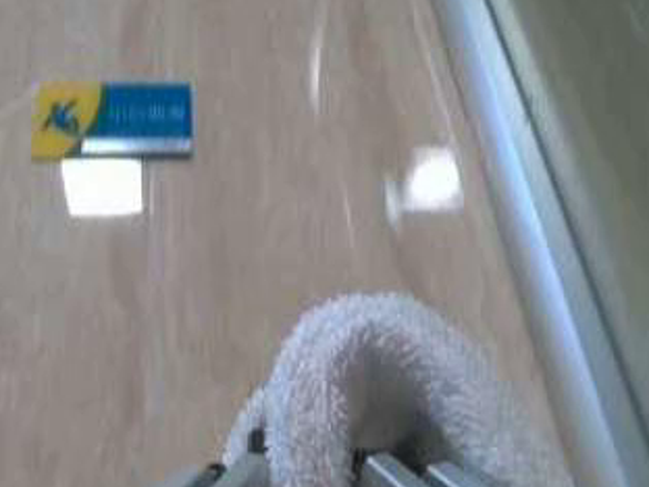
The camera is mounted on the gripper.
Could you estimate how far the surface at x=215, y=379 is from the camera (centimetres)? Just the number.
41.8

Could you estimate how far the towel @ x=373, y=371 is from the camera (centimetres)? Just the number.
22.4

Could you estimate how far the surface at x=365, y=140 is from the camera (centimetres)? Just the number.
54.5

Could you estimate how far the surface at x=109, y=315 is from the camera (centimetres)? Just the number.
42.8

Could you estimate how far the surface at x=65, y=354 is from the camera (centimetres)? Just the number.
40.9

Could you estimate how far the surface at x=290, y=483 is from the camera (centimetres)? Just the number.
19.7

